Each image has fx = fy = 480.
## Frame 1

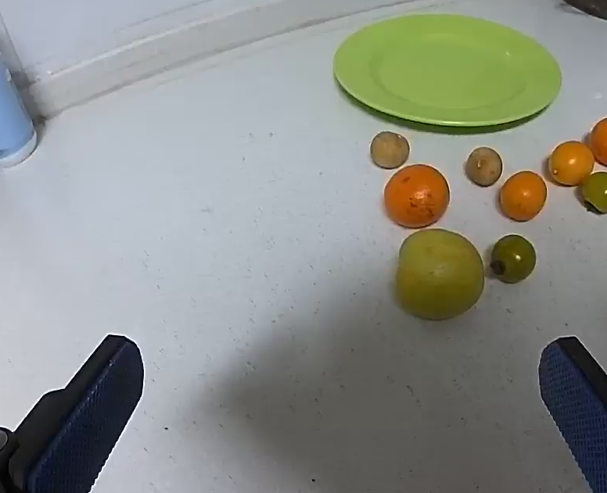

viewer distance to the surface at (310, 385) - 25.6 cm
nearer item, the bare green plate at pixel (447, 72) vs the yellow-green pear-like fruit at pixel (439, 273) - the yellow-green pear-like fruit
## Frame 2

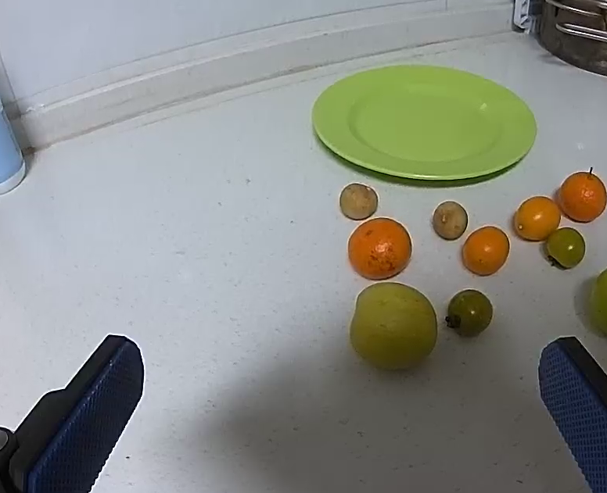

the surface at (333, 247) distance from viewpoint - 35.8 cm
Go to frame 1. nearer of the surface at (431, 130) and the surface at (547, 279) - the surface at (547, 279)
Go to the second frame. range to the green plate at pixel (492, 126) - 44.4 cm
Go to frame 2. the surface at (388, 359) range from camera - 25.8 cm
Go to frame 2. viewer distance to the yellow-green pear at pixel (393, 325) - 25.3 cm
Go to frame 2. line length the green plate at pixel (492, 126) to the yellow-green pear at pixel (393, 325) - 28.8 cm
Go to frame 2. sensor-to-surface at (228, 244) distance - 37.0 cm
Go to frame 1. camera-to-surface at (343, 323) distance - 27.9 cm
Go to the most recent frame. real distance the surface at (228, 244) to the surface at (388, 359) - 16.6 cm
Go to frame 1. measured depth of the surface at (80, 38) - 46.6 cm
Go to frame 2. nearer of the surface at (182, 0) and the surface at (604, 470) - the surface at (604, 470)
